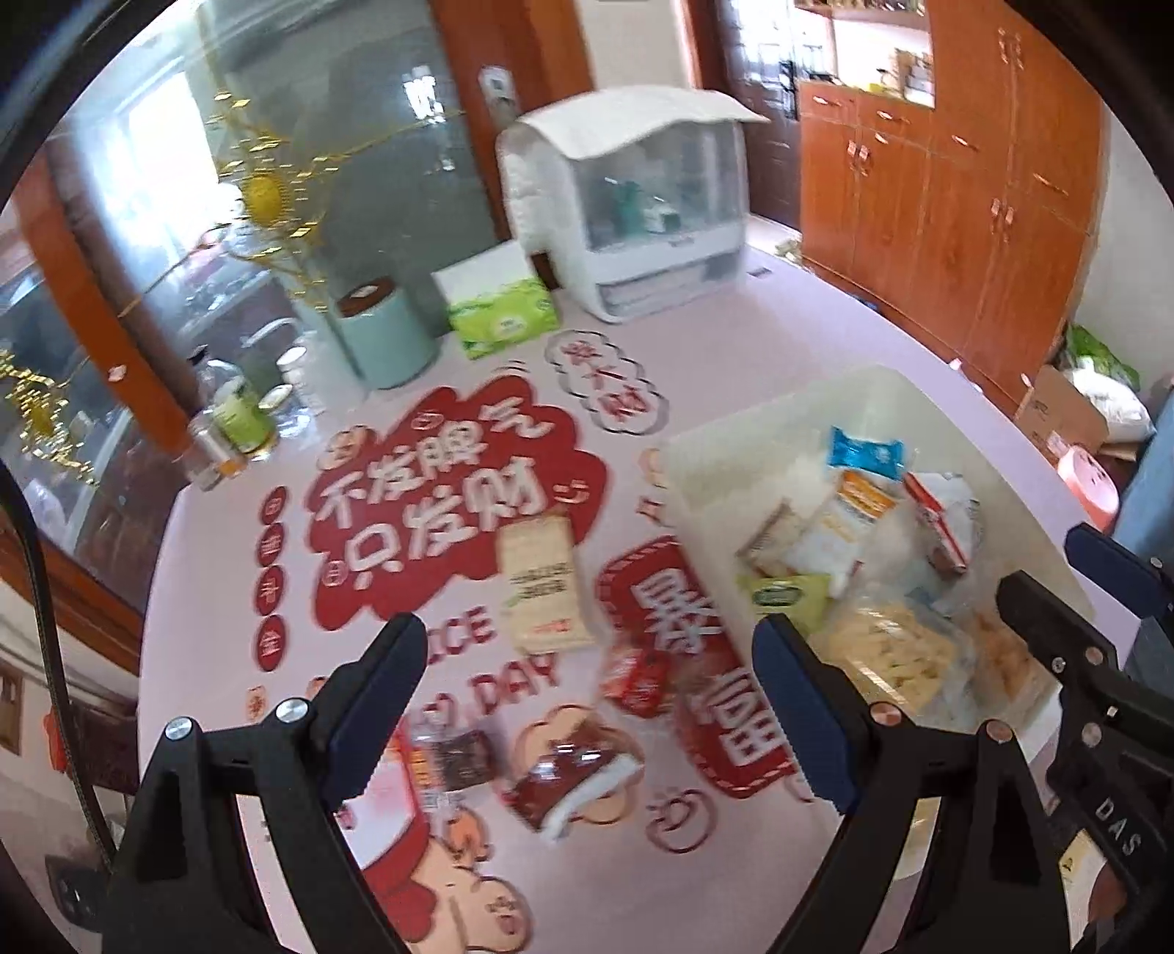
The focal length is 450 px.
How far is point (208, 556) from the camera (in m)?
0.45
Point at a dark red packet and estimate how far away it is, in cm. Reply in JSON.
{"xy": [566, 786], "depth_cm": 24.2}
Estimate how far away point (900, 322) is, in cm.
152.1
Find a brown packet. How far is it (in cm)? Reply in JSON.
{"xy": [448, 756], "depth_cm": 26.3}
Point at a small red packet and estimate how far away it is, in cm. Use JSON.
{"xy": [635, 679], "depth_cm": 26.6}
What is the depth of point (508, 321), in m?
0.54
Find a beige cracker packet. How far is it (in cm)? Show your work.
Location: (544, 580)
Edges: (505, 592), (579, 577)
Span in pixels = √((579 − 505)² + (592 − 577)²) = 76 px
Real span ≈ 5.8 cm
Distance from the camera = focal length × real span ÷ span in pixels = 450 × 5.8 ÷ 76 = 34.3 cm
